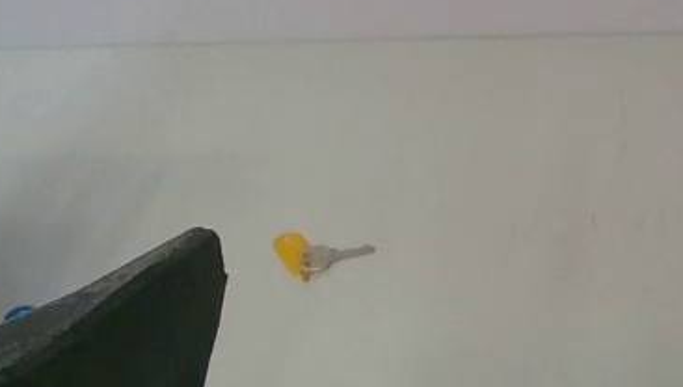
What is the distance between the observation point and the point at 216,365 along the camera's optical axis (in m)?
0.52

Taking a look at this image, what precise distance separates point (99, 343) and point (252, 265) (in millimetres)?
478

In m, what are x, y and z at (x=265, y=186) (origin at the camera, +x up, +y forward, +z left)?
(0.006, 0.647, 0.057)

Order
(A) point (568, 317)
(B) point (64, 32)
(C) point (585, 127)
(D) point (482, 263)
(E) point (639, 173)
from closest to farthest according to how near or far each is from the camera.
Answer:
(A) point (568, 317) → (D) point (482, 263) → (E) point (639, 173) → (C) point (585, 127) → (B) point (64, 32)

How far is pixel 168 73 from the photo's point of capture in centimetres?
80.7

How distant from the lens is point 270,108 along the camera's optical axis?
0.73 m

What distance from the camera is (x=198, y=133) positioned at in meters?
0.72

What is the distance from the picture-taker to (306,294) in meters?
0.55

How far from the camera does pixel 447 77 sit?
716 mm

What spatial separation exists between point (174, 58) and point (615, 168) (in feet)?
1.50

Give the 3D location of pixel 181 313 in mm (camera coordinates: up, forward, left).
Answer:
(-19, 132, 24)

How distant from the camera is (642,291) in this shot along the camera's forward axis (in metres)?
0.49

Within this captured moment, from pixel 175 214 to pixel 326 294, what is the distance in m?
0.16

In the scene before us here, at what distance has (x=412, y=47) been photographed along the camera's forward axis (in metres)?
0.76

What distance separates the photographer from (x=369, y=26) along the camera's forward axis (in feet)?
2.57

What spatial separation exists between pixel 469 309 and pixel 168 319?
0.40m

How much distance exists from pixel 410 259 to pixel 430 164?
0.10 metres

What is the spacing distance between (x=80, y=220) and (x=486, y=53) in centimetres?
37.3

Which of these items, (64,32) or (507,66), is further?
(64,32)

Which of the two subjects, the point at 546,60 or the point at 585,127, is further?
the point at 546,60

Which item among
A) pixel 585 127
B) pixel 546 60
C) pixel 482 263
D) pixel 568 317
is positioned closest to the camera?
pixel 568 317

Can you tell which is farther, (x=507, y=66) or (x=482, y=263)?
(x=507, y=66)

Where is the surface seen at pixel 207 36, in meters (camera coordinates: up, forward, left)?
(0.160, 0.837, 0.133)
